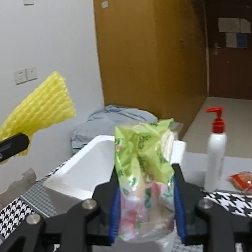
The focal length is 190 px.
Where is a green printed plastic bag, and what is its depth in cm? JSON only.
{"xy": [146, 172], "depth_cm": 10.7}
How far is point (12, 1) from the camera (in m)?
0.790
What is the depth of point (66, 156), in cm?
140.9
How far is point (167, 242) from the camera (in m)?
0.220
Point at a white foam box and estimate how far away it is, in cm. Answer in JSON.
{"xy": [81, 175], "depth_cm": 30.1}
